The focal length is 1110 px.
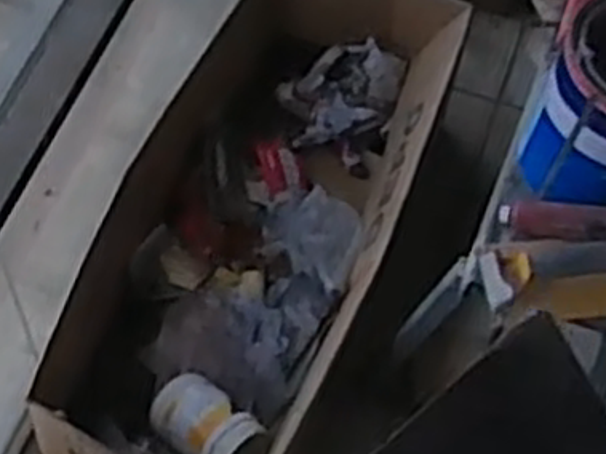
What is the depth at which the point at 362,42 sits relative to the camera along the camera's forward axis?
171.7 centimetres

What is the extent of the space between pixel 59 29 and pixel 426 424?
88.6 cm

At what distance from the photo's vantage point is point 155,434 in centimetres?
145.6

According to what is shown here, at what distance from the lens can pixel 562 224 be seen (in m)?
1.172

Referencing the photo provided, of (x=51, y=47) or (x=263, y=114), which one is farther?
(x=263, y=114)

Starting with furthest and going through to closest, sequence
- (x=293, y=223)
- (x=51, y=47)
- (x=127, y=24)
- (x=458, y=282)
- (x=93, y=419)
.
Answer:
(x=127, y=24), (x=293, y=223), (x=93, y=419), (x=458, y=282), (x=51, y=47)

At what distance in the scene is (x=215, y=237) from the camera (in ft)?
5.288

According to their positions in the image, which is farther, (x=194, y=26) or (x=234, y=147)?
(x=194, y=26)

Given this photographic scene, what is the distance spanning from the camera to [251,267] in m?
1.610

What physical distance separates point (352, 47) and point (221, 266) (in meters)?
0.402

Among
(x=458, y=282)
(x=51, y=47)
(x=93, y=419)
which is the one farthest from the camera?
(x=93, y=419)

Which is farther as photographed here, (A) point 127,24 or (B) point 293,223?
(A) point 127,24

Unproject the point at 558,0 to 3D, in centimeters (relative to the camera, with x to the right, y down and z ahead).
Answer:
(31.0, -27.6, 139.7)

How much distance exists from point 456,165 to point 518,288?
2.389 feet

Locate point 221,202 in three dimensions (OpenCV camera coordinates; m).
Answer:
(-0.120, -0.036, 1.632)

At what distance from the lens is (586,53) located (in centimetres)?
110.7

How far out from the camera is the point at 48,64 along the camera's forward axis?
3.645 ft

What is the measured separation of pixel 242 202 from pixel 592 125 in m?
0.656

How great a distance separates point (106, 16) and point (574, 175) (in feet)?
1.658

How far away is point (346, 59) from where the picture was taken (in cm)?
171.1

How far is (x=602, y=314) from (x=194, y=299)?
0.581 meters

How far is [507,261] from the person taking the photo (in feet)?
3.899

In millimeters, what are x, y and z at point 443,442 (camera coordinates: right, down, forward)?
(42, 65, 341)
